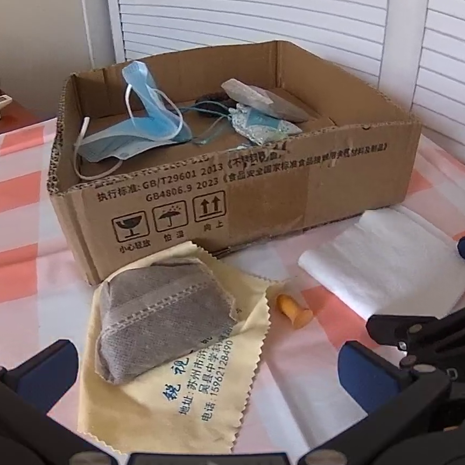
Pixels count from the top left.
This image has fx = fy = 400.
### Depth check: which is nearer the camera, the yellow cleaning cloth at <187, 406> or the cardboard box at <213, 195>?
The yellow cleaning cloth is nearer the lens.

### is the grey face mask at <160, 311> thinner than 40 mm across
No

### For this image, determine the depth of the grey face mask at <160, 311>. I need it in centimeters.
About 21.7 cm.

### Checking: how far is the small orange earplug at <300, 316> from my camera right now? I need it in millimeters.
About 229 mm from the camera.

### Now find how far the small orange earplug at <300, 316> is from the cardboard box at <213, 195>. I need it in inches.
They're about 3.5 in apart.

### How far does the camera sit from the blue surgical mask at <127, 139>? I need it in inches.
About 13.2 in from the camera.

